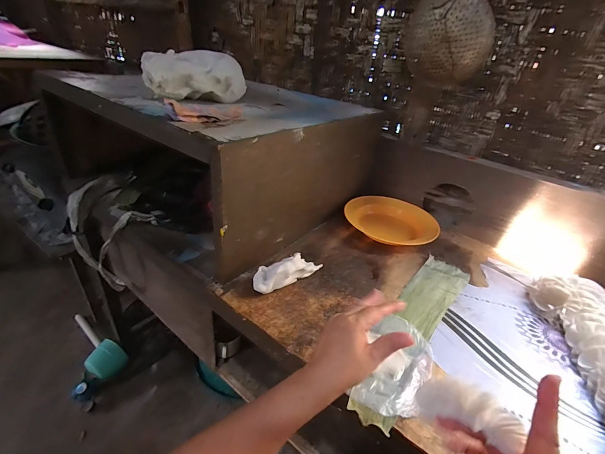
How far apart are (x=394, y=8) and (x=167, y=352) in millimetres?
1393

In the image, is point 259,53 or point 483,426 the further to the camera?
point 259,53

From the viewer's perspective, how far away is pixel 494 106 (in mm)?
782

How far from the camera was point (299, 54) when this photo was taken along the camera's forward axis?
1.038 meters

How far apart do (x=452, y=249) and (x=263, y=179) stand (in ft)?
1.527

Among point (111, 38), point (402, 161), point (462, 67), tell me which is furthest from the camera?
point (111, 38)

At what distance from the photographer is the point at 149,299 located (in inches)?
30.41

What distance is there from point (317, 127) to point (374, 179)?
0.300 meters

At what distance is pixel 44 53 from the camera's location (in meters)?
1.612

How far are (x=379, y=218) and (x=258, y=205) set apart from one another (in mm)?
343

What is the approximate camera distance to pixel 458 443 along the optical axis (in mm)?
260

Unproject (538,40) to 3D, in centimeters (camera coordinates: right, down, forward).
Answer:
(54.2, -42.6, 68.7)

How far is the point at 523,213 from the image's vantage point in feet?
2.140

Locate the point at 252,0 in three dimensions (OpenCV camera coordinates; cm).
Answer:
(-17.0, -77.5, 105.5)

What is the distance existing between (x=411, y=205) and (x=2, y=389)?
58.94 inches

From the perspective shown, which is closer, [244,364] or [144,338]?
[244,364]

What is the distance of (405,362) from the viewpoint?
1.300ft

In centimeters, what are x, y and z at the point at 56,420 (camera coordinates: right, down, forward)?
(-77.4, 61.1, 93.3)

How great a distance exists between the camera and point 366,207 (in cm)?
72.9

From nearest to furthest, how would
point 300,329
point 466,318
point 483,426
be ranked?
1. point 483,426
2. point 300,329
3. point 466,318

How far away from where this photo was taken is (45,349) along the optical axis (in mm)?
1162

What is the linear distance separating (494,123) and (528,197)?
0.265 meters

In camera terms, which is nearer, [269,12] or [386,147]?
[386,147]
